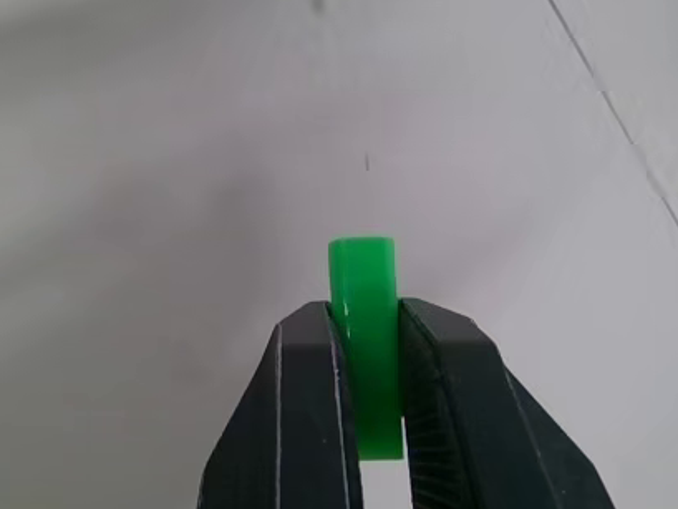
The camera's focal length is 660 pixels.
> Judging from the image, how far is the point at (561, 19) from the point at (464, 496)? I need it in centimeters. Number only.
24.7
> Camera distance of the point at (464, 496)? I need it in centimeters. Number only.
6.2
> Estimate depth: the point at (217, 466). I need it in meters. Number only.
0.063
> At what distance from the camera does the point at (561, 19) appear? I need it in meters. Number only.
0.268
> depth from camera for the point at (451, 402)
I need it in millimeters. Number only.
69
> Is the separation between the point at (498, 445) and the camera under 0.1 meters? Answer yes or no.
Yes.
